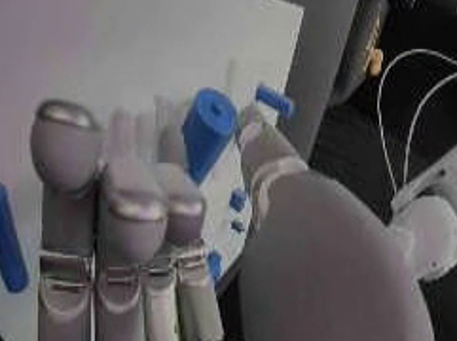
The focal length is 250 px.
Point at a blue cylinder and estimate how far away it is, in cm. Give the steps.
Pixel: (209, 125)
Endpoints: (184, 123), (225, 147)
Span in pixels = sqrt((225 - 184)^2 + (147 - 123)^2) = 48 px
Physical span ≈ 3.0 cm
Depth = focal length * physical span / span in pixels = 250 * 3.0 / 48 = 15.6 cm
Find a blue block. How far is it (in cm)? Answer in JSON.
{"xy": [285, 107], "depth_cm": 24.5}
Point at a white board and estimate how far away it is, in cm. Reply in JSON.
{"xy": [124, 35], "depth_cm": 11.7}
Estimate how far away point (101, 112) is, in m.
0.13
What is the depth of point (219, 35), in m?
0.18
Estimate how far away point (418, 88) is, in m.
2.31
